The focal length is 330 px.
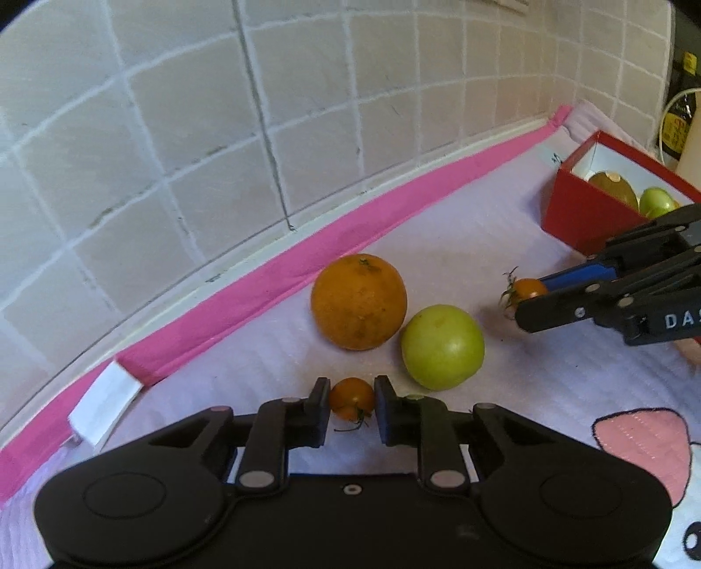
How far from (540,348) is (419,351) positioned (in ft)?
0.314

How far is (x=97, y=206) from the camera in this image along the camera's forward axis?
0.471 feet

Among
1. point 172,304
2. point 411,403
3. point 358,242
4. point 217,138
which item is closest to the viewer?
point 411,403

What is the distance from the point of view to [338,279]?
183mm

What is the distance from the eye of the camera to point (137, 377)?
0.615 feet

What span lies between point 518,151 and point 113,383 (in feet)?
1.574

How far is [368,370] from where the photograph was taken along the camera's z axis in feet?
0.638

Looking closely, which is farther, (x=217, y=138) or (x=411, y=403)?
(x=217, y=138)

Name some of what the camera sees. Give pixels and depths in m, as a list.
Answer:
- small orange tomato (350, 398): 0.142 m

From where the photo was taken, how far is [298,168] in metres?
0.227

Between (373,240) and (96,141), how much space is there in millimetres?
215

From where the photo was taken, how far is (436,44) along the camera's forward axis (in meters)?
0.223

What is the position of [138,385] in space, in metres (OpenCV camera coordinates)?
(-0.142, 0.053, 0.178)

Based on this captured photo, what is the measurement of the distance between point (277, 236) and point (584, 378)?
0.249 metres

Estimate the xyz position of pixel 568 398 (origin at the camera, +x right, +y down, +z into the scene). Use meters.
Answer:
(0.135, 0.058, 0.168)

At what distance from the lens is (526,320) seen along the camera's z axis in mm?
156

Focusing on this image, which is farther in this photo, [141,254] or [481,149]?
[481,149]

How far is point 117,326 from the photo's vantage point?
19.4 cm
